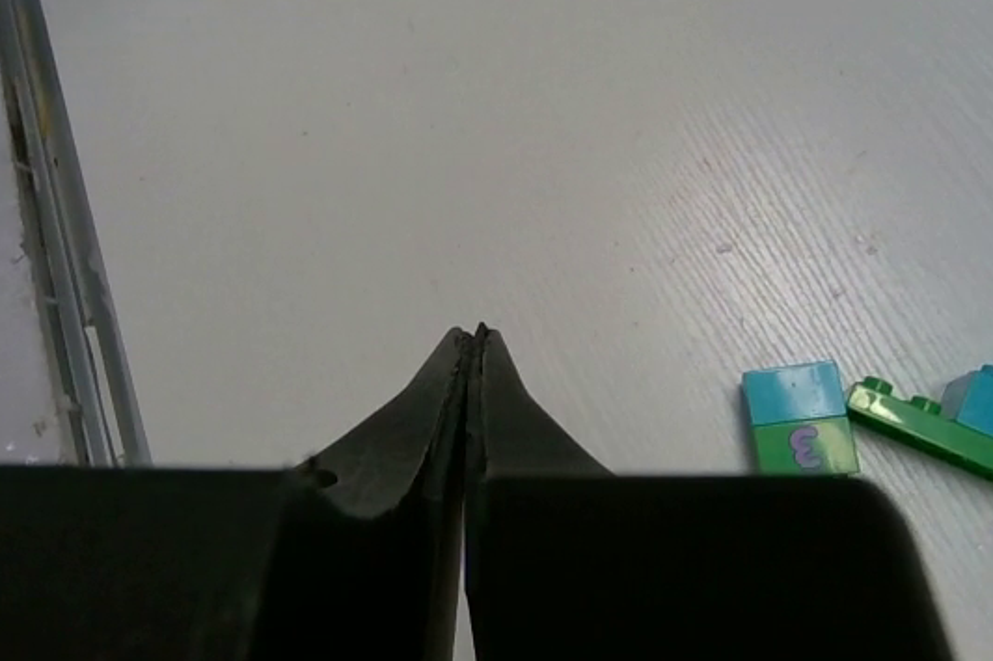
### Need to move the gripper toward the green brick at x=809, y=445 — which way sideways should it go?
right

### Does a forward move of 7 cm take the gripper's fingertips past the green brick at x=809, y=445?
Yes.

